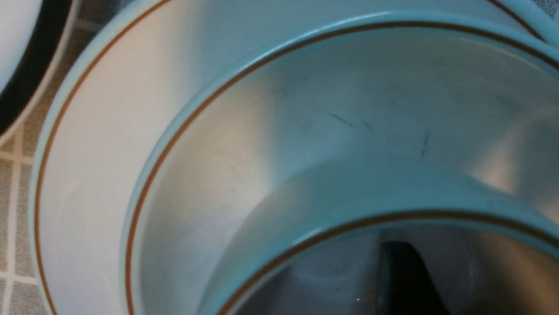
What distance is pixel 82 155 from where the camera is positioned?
126mm

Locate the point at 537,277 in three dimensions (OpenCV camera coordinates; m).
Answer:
(0.059, 0.027, 0.101)

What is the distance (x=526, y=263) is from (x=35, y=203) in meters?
0.13

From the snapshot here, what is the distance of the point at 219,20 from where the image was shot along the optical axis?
12.0 cm

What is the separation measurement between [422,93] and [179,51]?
0.07 meters

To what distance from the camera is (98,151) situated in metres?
0.13

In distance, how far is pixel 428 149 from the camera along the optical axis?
0.425ft

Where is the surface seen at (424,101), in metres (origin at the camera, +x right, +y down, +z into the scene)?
(0.040, -0.015, 0.124)

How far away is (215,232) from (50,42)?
7.1 centimetres

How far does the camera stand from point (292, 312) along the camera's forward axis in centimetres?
14.2

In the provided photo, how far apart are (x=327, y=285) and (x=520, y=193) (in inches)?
2.51

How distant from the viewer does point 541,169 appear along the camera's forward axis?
12.7 centimetres

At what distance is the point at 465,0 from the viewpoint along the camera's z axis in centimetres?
12.5

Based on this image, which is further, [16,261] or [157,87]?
[16,261]

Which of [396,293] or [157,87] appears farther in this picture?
[157,87]

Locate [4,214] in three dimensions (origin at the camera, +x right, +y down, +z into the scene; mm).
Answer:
(-92, 19, 152)

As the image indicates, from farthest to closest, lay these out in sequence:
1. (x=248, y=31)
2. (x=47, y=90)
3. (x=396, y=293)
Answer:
(x=47, y=90) > (x=248, y=31) > (x=396, y=293)

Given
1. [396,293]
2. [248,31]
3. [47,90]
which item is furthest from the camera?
[47,90]

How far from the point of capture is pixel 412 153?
0.429 ft

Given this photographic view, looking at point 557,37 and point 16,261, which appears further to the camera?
point 16,261

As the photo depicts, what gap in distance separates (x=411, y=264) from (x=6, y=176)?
130 mm

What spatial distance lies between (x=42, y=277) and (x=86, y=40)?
73mm

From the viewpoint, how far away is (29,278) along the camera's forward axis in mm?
158
